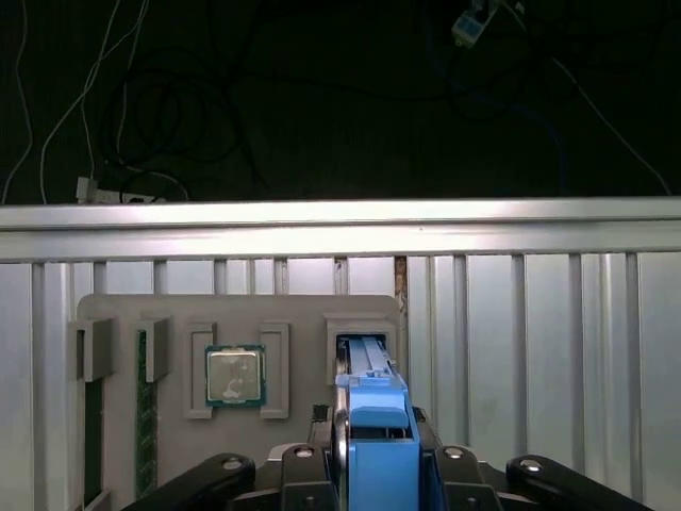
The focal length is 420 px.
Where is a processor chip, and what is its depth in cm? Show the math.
Position in the image: (235, 376)
Edges: (235, 346), (235, 406)
Size in pixels = 406 - 346 = 60 px
Real size ~ 3.7 cm
Distance = focal length * real size / size in pixels = 420 * 3.7 / 60 = 25.9 cm
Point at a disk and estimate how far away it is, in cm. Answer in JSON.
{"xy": [377, 411], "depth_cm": 12.9}
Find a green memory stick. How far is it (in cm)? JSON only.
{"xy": [145, 415], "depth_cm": 25.3}
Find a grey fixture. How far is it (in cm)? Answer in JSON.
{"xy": [169, 318], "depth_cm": 26.5}
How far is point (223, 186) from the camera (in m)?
1.11
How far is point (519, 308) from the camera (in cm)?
28.5
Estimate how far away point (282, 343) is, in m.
0.26
